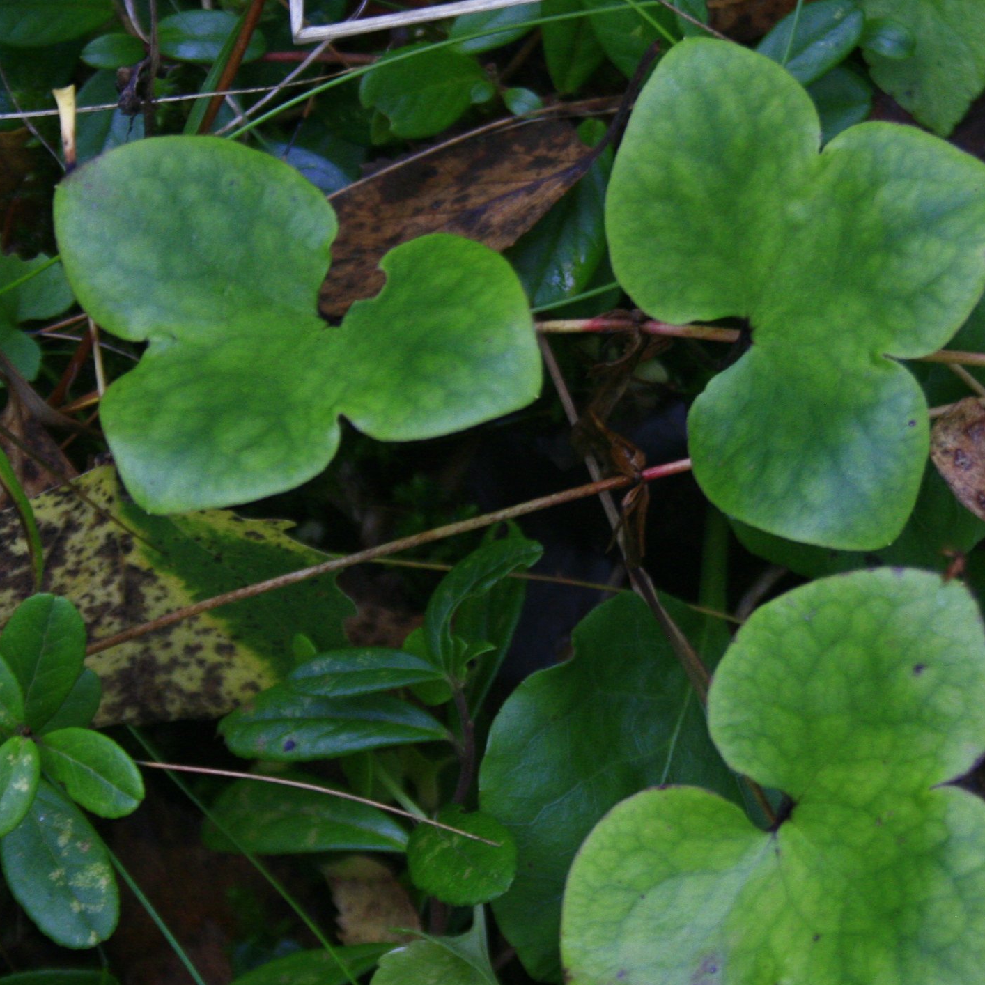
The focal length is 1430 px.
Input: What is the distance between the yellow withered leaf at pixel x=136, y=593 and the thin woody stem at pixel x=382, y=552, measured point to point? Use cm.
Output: 3.5 cm
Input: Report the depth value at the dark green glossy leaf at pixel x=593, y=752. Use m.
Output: 0.176 m
